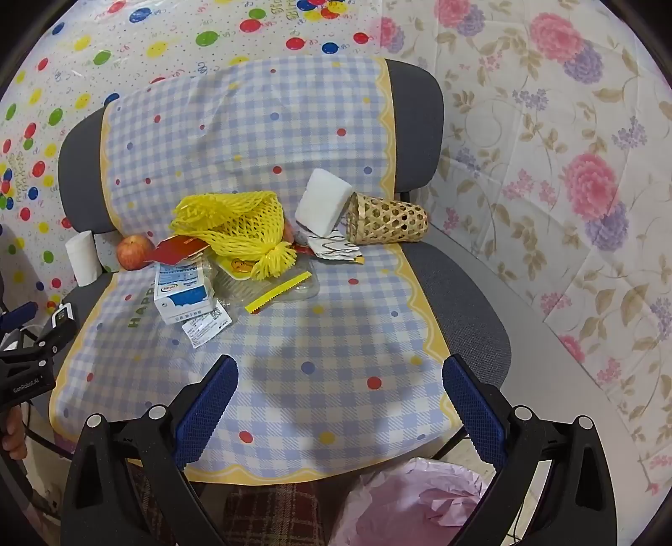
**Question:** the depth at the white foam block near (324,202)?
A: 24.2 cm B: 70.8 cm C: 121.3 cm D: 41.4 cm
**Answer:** D

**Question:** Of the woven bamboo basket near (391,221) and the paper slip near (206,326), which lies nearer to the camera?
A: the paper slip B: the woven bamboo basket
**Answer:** A

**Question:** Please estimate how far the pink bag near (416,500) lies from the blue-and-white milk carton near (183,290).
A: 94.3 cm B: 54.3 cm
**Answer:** B

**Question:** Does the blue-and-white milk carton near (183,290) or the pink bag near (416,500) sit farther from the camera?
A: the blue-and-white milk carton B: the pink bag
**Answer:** B

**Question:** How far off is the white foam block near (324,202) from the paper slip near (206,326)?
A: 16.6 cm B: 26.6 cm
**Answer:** B

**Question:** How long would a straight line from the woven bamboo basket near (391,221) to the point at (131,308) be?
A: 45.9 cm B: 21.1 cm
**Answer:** A

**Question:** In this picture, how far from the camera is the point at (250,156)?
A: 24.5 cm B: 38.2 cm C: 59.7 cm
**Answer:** B

